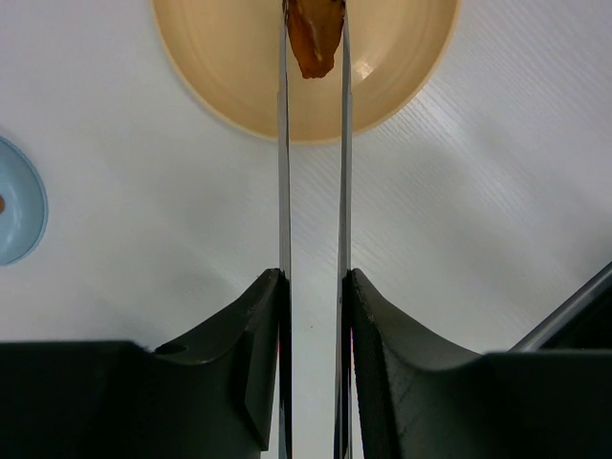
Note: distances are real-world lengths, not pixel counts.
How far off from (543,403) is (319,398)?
328 millimetres

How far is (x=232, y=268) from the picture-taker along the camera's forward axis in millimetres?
304

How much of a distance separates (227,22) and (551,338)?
356mm

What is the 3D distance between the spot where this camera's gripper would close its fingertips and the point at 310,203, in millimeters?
148

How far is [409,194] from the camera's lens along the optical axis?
0.948 ft

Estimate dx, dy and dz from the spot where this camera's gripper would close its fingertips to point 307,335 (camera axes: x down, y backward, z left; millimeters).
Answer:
(70, -167, 4)

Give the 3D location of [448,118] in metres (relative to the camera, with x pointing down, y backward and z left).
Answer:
(-0.083, -0.276, -0.102)

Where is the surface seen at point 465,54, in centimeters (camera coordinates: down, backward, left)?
(-12.6, -26.6, -11.1)

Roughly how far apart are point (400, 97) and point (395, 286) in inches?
5.77

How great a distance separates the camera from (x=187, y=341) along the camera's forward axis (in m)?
0.080

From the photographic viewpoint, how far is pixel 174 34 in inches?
9.79

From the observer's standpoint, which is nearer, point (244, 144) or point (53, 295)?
point (244, 144)

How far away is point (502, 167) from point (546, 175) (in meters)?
0.035

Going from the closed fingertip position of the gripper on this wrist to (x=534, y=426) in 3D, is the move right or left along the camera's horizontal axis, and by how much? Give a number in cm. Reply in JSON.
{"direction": "right", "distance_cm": 1.7}

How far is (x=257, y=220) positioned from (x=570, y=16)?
0.877 feet

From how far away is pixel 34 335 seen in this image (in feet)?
1.045

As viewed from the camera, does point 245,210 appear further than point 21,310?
No

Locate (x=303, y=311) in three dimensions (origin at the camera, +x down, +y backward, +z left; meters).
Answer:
(0.068, -0.312, 0.006)

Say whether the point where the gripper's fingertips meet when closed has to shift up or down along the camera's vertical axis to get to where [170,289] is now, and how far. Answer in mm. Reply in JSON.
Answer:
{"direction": "down", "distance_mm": 30}

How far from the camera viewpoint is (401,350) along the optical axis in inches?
2.77

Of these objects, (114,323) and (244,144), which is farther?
(114,323)

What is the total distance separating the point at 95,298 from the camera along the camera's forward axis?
0.311 m

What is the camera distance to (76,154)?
28.4 cm

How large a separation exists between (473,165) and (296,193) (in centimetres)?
13.7

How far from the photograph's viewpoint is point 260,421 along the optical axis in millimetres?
66
